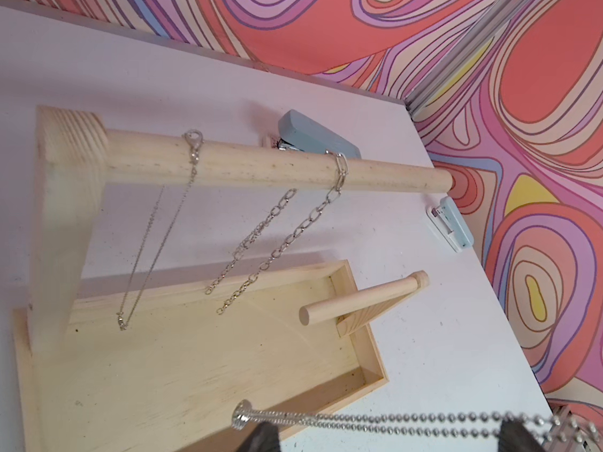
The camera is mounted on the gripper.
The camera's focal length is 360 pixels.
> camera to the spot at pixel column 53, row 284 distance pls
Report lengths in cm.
It's 20.3 cm away.
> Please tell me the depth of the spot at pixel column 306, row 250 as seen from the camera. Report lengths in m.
Its depth is about 0.485 m.
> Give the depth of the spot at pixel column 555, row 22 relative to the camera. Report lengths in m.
The camera is 0.601 m from the spot at pixel column 555, row 22.
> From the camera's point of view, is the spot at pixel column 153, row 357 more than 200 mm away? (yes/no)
yes
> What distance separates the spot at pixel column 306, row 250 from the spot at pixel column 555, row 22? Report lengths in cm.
I'd say 62.5 cm.
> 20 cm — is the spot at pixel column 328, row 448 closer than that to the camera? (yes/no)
no
